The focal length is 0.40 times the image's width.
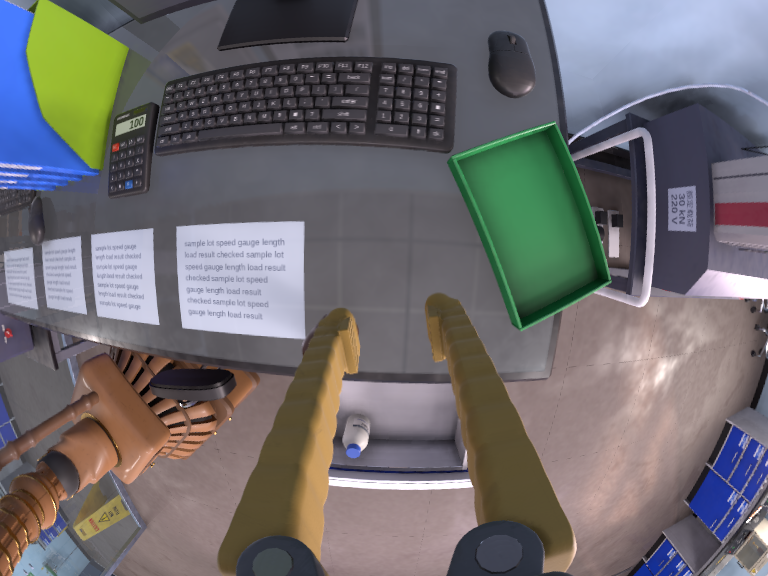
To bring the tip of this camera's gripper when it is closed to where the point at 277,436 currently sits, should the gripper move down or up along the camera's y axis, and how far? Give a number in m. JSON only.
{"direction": "down", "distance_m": 0.021}

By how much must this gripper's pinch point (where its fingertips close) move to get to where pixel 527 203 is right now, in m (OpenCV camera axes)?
(0.171, -0.135, 0.113)

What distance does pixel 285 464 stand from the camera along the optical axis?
8.2cm

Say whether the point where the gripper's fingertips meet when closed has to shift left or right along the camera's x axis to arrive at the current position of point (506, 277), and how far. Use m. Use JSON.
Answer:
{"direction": "right", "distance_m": 0.145}

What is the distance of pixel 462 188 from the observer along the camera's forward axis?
33.3 cm

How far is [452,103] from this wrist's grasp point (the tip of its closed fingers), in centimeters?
27.3

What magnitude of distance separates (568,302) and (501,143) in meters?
0.212

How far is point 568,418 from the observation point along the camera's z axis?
4.328ft

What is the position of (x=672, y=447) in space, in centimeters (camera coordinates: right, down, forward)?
(217.4, 120.2, 137.3)

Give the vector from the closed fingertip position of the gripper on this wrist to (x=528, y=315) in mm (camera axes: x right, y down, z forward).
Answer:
(179, 5, 134)

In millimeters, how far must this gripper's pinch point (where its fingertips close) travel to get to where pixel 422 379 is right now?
191

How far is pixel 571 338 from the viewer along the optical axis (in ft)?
4.094

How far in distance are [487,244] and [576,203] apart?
0.147 metres

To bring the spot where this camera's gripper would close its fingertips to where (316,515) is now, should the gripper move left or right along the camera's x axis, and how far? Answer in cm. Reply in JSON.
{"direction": "left", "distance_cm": 2.7}

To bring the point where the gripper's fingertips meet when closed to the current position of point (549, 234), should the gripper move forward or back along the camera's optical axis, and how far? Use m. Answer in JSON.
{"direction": "forward", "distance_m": 0.118}

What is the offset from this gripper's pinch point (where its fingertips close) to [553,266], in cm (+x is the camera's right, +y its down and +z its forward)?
(21.2, -5.8, 12.4)

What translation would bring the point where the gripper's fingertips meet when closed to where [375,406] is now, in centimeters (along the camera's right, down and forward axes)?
(-2.5, 23.2, 42.0)

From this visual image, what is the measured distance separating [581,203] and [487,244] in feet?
0.479

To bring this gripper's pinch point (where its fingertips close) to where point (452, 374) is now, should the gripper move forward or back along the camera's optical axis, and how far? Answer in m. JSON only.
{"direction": "back", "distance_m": 0.087}

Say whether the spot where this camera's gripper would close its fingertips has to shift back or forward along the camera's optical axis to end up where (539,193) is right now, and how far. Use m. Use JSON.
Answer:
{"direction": "forward", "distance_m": 0.110}
